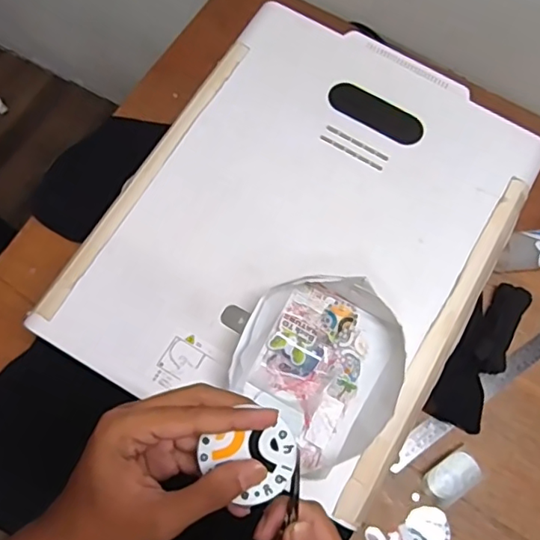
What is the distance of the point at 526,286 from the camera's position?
2.547ft

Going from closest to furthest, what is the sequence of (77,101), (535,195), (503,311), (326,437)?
1. (326,437)
2. (503,311)
3. (535,195)
4. (77,101)

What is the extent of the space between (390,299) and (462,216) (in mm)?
133

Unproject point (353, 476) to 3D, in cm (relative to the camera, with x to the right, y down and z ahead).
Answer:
(8.3, 20.5, 53.7)

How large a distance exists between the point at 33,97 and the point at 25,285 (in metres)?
1.225

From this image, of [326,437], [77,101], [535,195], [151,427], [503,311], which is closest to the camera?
[151,427]

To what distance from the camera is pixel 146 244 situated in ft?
1.977

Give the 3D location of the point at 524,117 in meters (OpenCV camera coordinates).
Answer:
(0.421, -0.251, 0.906)

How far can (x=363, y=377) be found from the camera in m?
0.560

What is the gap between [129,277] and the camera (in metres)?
0.591

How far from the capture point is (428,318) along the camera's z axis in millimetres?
580

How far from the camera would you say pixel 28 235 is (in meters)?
0.771

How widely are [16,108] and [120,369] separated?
1490 mm

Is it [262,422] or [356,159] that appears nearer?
[262,422]

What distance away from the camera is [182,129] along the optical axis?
0.650 metres

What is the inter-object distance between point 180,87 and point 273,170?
1.042 ft

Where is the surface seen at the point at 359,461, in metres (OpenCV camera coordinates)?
(0.089, 0.192, 0.541)

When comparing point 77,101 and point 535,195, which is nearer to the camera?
point 535,195

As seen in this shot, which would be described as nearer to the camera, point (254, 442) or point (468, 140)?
point (254, 442)

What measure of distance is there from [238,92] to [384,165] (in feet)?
0.640

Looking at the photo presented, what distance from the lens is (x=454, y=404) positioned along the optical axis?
71.3 centimetres

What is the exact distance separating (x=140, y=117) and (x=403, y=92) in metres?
0.398

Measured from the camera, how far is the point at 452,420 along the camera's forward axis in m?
0.711
